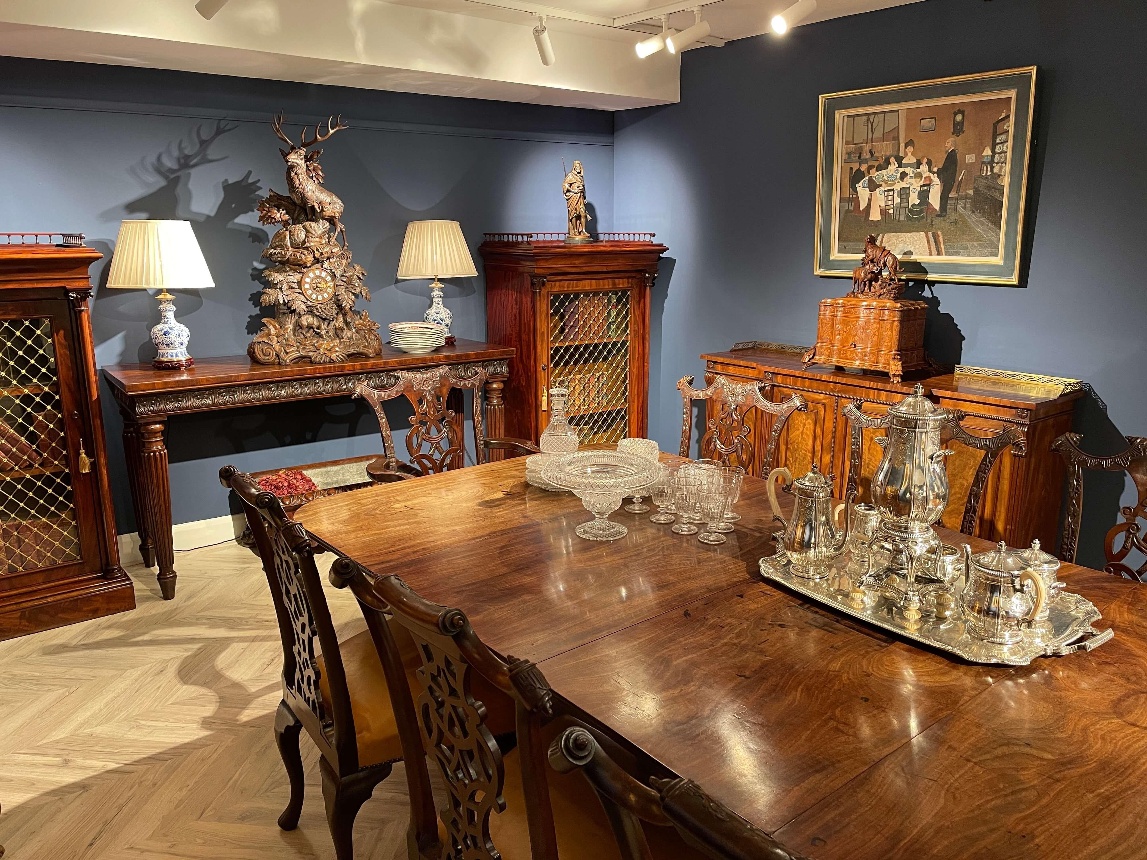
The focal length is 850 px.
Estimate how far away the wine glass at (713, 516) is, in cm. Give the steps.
Endpoints: (712, 483), (712, 544)
Real span ~ 15.6 cm
Apparent span = 544 - 483 = 61 px
Depth = focal length * real span / apparent span = 850 * 15.6 / 61 = 217.4 cm
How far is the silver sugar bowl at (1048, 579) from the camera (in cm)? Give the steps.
Endpoints: (1029, 547), (1047, 617)
Real span ~ 13.7 cm
Apparent span = sqrt((1047 - 1029)**2 + (617 - 547)**2) = 72 px
Depth = focal length * real span / apparent span = 850 * 13.7 / 72 = 161.7 cm
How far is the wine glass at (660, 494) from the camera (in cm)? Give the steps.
Endpoints: (664, 464), (662, 524)
Real span ~ 17.1 cm
Apparent span = sqrt((664 - 662)**2 + (524 - 464)**2) = 60 px
Depth = focal length * real span / apparent span = 850 * 17.1 / 60 = 242.3 cm
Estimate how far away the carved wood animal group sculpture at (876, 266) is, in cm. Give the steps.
Endpoints: (872, 235), (872, 297)
Real span ~ 28.0 cm
Apparent span = 297 - 235 = 62 px
Depth = focal length * real span / apparent span = 850 * 28.0 / 62 = 383.9 cm
